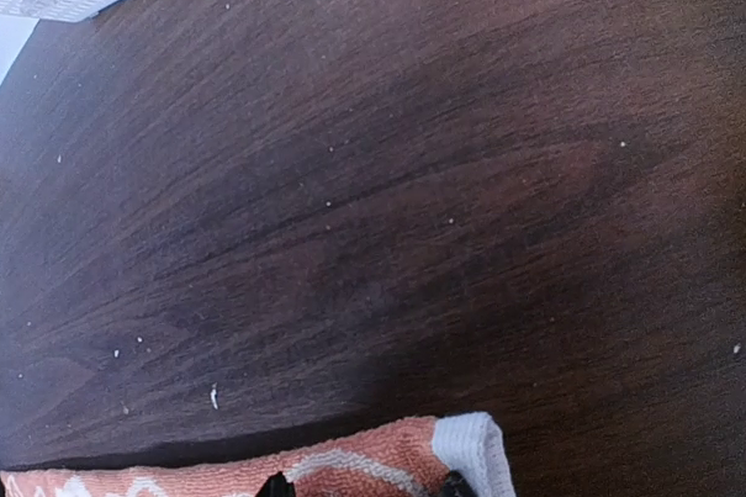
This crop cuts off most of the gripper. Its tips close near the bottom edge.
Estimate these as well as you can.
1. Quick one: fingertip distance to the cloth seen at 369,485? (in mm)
4 mm
